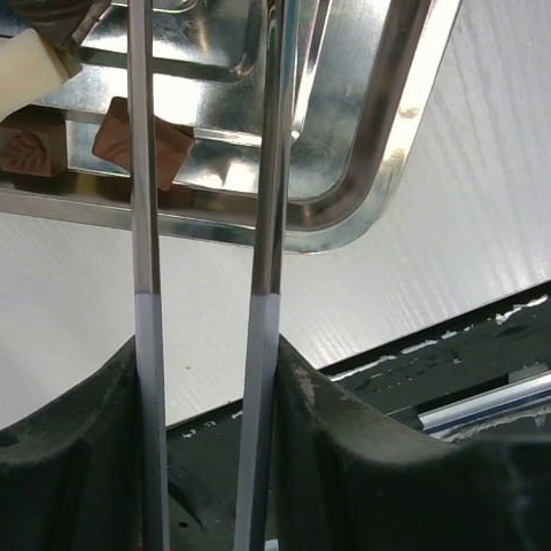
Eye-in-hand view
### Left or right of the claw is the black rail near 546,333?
Right.

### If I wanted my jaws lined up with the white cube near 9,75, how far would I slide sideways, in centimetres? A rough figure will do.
7 cm to the left.

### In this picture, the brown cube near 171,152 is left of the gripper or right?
Left.

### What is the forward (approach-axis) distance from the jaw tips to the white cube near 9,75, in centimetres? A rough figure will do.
Approximately 8 cm.

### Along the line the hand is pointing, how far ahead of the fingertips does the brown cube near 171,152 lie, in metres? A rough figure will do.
Approximately 0.08 m.

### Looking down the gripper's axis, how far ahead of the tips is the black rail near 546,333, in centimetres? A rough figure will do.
Approximately 5 cm.

